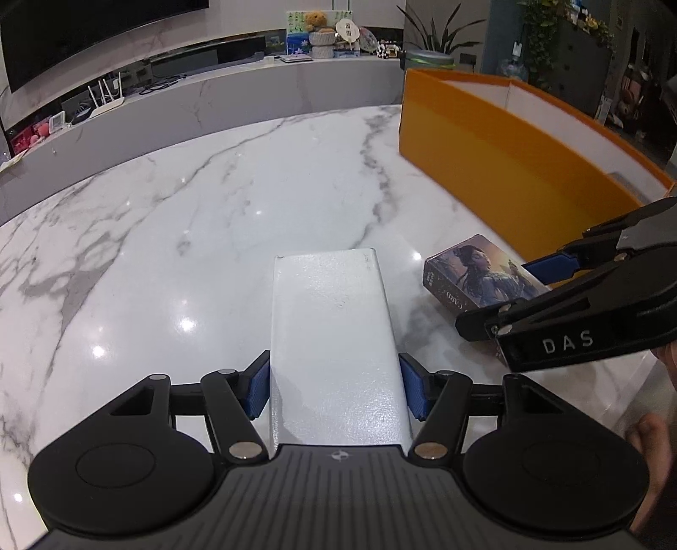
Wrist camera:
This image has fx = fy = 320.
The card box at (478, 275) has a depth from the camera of 7 inches.
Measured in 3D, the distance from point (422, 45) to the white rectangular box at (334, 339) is 80 inches.
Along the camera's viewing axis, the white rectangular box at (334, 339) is 5 inches out.
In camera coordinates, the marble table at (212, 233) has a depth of 10 inches.
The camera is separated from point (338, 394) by 4 inches.
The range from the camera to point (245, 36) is 47 inches.
